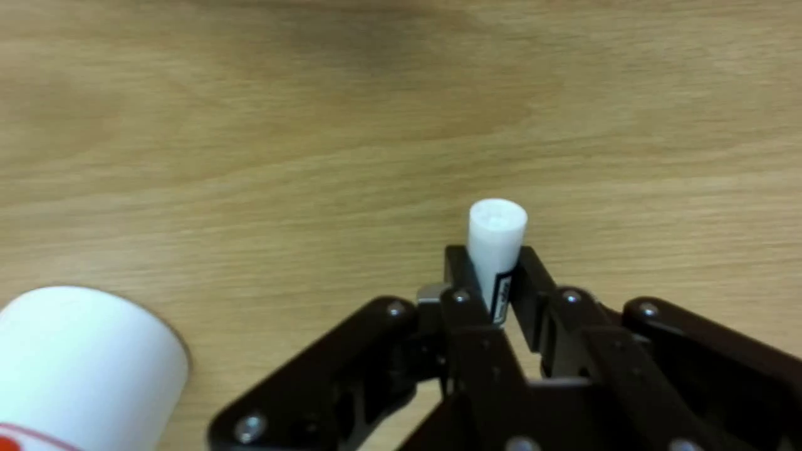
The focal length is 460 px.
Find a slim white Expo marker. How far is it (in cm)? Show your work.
Location: (497, 227)
Opposite edges: (468, 254), (515, 264)
Apparent span = √((515 − 468)² + (264 − 254)²) = 48 px
Actual span ≈ 1.6 cm
Depth = focal length × actual span / apparent span = 460 × 1.6 / 48 = 15.3 cm
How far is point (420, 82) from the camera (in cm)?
16.1
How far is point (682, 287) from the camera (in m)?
0.214
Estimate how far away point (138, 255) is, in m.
0.208
